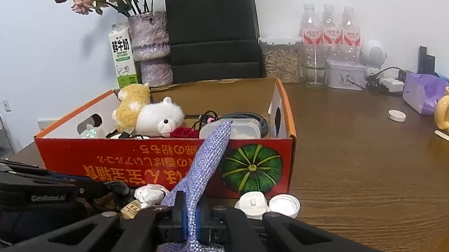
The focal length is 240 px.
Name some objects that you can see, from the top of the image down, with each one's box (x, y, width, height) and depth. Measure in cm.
1. clear plastic bottle: [300, 4, 27, 84]; 54.9 cm
2. clear plastic bottle: [322, 4, 20, 46]; 55.0 cm
3. clear plastic bottle: [335, 6, 27, 57]; 54.0 cm
4. clear food jar: [259, 38, 42, 45]; 58.1 cm
5. red cardboard box: [35, 78, 261, 120]; 21.4 cm
6. yellow plush toy: [112, 83, 39, 51]; 41.2 cm
7. white bear plush toy: [135, 97, 49, 41]; 38.7 cm
8. crumpled white tissue: [135, 184, 34, 25]; 23.3 cm
9. white plastic cap: [235, 191, 34, 29]; 20.7 cm
10. white plastic cap: [269, 194, 31, 25]; 20.8 cm

